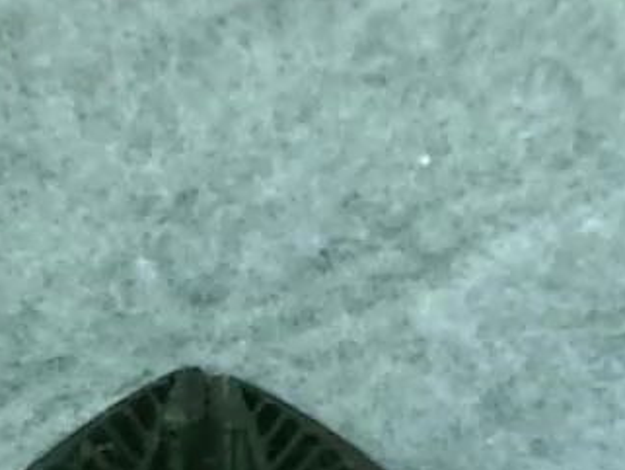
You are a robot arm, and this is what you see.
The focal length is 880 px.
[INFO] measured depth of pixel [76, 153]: 5 inches
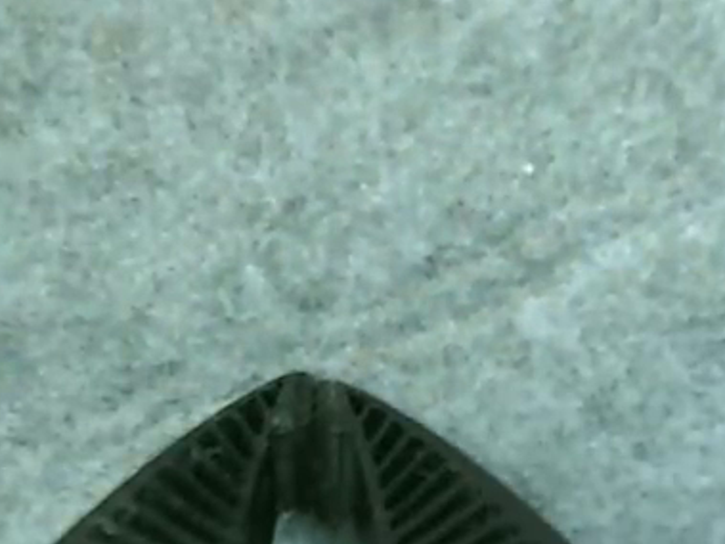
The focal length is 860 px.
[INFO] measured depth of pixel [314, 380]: 5 inches
